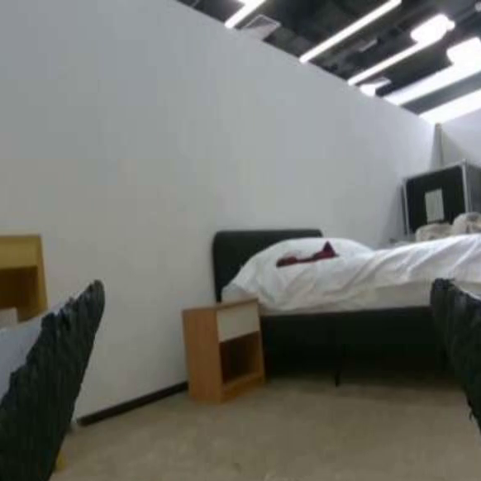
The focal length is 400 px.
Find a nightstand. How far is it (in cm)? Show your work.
Location: (224, 331)
Endpoints: (186, 355), (261, 348)
Apparent span = √((261 − 186)² + (355 − 348)²) = 75 px
Real span ≈ 48.1 cm
Distance = focal length × real span ÷ apparent span = 400 × 48.1 ÷ 75 = 256.5 cm
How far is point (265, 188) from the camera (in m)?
3.522
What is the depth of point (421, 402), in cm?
185.4
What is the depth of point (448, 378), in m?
2.107
